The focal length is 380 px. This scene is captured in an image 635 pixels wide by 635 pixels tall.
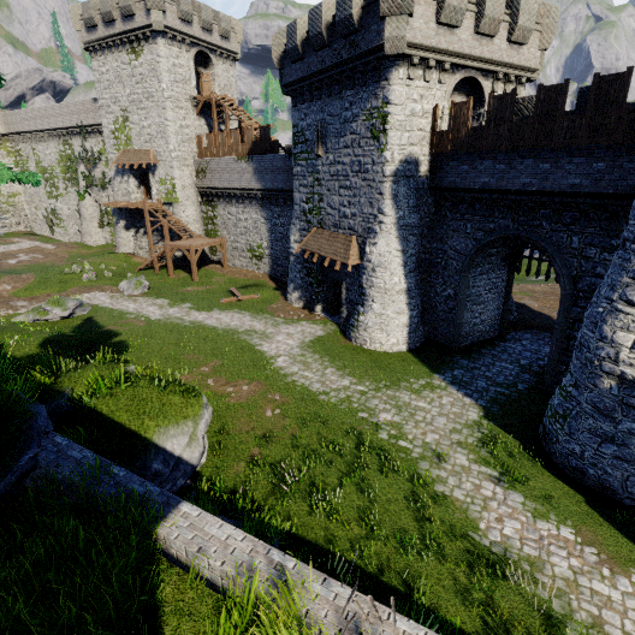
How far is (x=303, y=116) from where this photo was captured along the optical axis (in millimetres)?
23429

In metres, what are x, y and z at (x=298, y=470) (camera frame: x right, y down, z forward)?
(-0.62, 5.00, 12.71)

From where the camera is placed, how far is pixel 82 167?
4616 cm

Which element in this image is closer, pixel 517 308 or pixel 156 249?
pixel 517 308

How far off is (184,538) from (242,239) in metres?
33.0

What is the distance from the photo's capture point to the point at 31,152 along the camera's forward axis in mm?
50251

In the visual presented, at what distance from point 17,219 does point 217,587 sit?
219 feet

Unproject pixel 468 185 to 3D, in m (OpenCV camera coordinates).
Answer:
(7.03, -6.16, 17.85)

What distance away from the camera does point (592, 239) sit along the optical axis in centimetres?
1442

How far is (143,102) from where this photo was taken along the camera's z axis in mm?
34765

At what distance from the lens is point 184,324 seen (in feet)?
81.5

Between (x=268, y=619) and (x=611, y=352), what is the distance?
1160 cm

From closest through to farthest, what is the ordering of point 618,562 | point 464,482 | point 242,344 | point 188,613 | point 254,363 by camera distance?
point 188,613, point 618,562, point 464,482, point 254,363, point 242,344

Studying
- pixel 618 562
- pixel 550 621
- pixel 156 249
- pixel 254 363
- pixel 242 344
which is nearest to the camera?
pixel 550 621

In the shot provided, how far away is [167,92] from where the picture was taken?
3337cm

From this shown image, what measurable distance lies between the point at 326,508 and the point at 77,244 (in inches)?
1957

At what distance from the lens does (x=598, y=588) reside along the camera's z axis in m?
9.16

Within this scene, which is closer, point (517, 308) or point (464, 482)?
point (464, 482)

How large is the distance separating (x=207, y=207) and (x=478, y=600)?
37388 millimetres

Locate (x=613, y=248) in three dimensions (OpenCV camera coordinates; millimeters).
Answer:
(10686, -2509, 13896)

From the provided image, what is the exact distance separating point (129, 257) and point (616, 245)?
40863mm

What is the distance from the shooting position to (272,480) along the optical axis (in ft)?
40.4

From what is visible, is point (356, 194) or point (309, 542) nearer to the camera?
point (309, 542)
